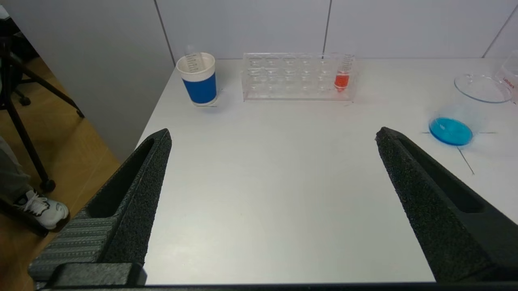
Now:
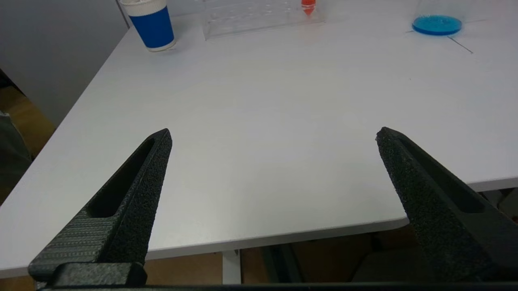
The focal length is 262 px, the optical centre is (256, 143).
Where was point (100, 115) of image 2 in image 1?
hidden
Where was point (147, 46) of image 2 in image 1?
[193, 100]
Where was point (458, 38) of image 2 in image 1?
[466, 152]
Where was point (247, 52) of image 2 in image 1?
[280, 127]
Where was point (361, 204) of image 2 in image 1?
out of view
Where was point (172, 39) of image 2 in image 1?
[215, 96]
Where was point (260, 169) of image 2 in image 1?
[280, 265]
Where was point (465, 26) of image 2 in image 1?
[476, 138]
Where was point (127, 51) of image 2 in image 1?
[174, 99]
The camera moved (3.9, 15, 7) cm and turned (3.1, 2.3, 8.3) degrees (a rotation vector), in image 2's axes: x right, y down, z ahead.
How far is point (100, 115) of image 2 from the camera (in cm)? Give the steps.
Match in image 1: hidden, so can't triangulate
Depth by eye ≈ 37.8 cm
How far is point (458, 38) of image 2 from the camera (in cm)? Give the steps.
Match in image 1: (466, 152)
Lens distortion: small
With the camera's turn undone = (466, 152) rotated by (-3.1, -2.3, -8.3) degrees = (449, 137)
Parallax in y = 137 - 38 = 99 px
Pixels from centre = 137 - 143 = -6 px
Depth = (focal length × move down - pixels from centre × move ahead) / parallax = (262 × 15 - (-6) × 7) / 99 = (3930 - (-42)) / 99 = 3972 / 99 = 40.1 cm
